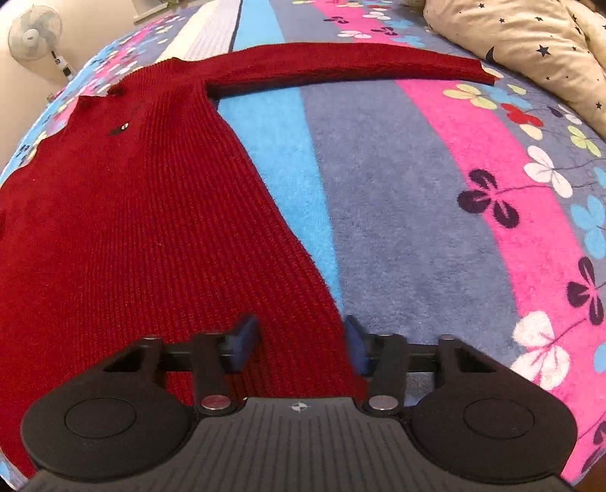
[request] Please report the distance between the lens and the sweater seen at (x=133, y=227). Roughly is fine.
[reply] ~21 cm
[request] The blanket seen at (x=416, y=212) vs the spot at (x=459, y=130), which is nearer the lens?
[reply] the blanket seen at (x=416, y=212)
[request] Given the spot at (x=512, y=319) and the spot at (x=277, y=172), return the one closer to the camera.
[reply] the spot at (x=512, y=319)
[request] Are the camera and the spot at (x=102, y=218) separated by more than 10 cm? Return a boolean.
[reply] true
[request] What depth would a depth sensor at the camera report for the spot at (x=187, y=380)? Roughly is fine.
[reply] ~13 cm
